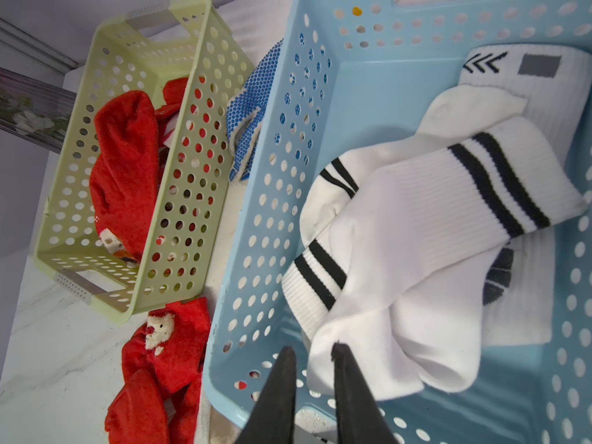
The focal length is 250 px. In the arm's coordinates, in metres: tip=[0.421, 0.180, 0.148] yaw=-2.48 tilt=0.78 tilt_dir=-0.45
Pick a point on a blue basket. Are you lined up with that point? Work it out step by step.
Blue basket: at (584, 389)
Spot straight below the gripper: (355, 328)
Error right in the image ≈ 0.110 m
Error up in the image ≈ -0.021 m
Image right, in the arm's axes = (cos(yaw), sin(yaw)) = (cos(-2.48), sin(-2.48)) = (-0.789, -0.614)
Image up, in the arm's axes = (-sin(yaw), cos(yaw)) = (0.614, -0.789)
Move = error right × image right + error up × image up = 0.110 × (-0.789, -0.614) + (-0.021) × (0.614, -0.789) = (-0.100, -0.051) m
Goal = tip + move = (0.421, 0.180) + (-0.100, -0.051) = (0.321, 0.129) m
Length of the move = √((-0.100)² + (-0.051)²) = 0.112 m
Lined up (within 0.02 m)? 0.112 ≥ 0.02, so no
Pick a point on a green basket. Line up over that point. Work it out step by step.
Green basket: at (130, 62)
Spot straight below the gripper: (355, 328)
Error right in the image ≈ -0.317 m
Error up in the image ≈ 0.299 m
Image right, in the arm's axes = (cos(yaw), sin(yaw)) = (cos(-2.48), sin(-2.48)) = (-0.789, -0.614)
Image up, in the arm's axes = (-sin(yaw), cos(yaw)) = (0.614, -0.789)
Move = error right × image right + error up × image up = -0.317 × (-0.789, -0.614) + 0.299 × (0.614, -0.789) = (0.434, -0.041) m
Goal = tip + move = (0.421, 0.180) + (0.434, -0.041) = (0.855, 0.139) m
Length of the move = √(0.434² + (-0.041)²) = 0.436 m
Lined up before the move (within 0.02 m)? 0.436 ≥ 0.02, so no
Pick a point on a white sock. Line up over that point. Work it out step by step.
White sock: at (544, 73)
Spot straight below the gripper: (355, 328)
Error right in the image ≈ 0.127 m
Error up in the image ≈ 0.158 m
Image right, in the arm's axes = (cos(yaw), sin(yaw)) = (cos(-2.48), sin(-2.48)) = (-0.789, -0.614)
Image up, in the arm's axes = (-sin(yaw), cos(yaw)) = (0.614, -0.789)
Move = error right × image right + error up × image up = 0.127 × (-0.789, -0.614) + 0.158 × (0.614, -0.789) = (-0.003, -0.203) m
Goal = tip + move = (0.421, 0.180) + (-0.003, -0.203) = (0.418, -0.023) m
Length of the move = √((-0.003)² + (-0.203)²) = 0.203 m
Lined up before the move (within 0.02 m)? 0.203 ≥ 0.02, so no
